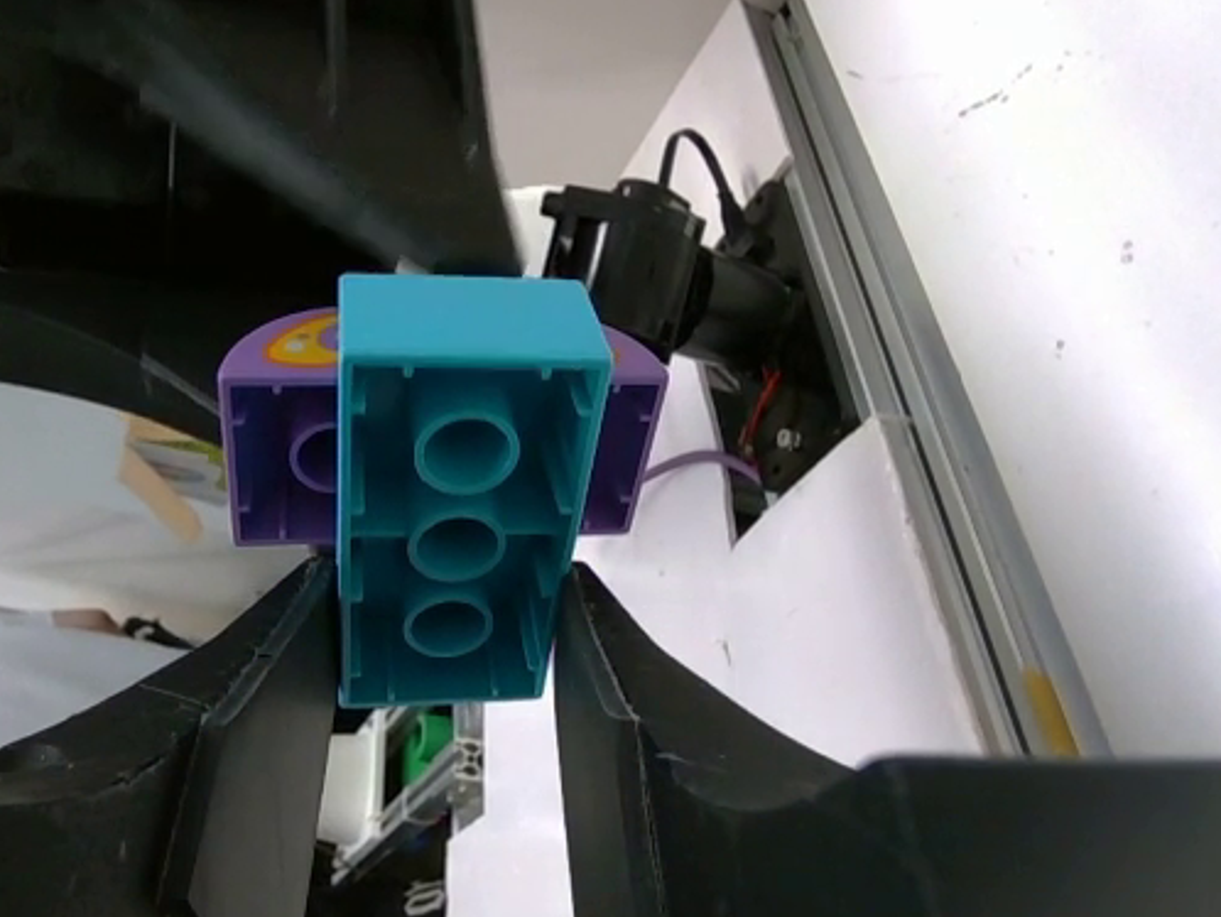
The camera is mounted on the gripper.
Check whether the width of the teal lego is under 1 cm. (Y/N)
N

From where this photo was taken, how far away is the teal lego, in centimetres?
11.7 cm

